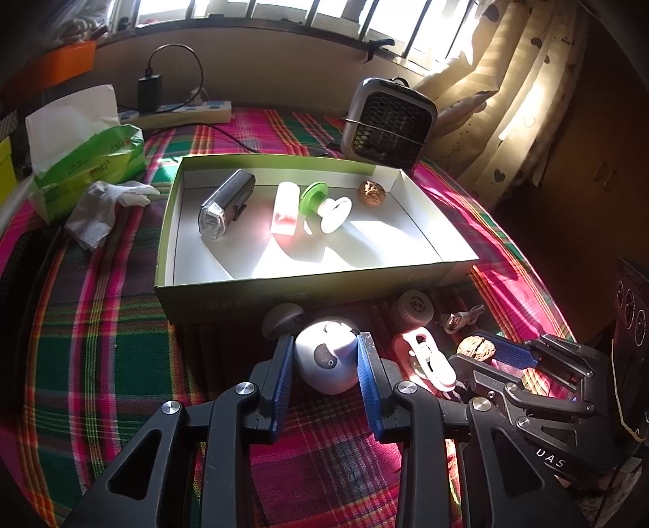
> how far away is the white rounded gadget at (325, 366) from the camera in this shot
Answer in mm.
112
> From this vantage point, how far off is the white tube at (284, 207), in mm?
181
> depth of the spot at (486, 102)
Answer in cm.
51.6
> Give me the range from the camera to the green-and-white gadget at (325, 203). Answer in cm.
19.4
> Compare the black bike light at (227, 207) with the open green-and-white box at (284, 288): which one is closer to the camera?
open green-and-white box
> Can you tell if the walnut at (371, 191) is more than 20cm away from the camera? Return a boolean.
True
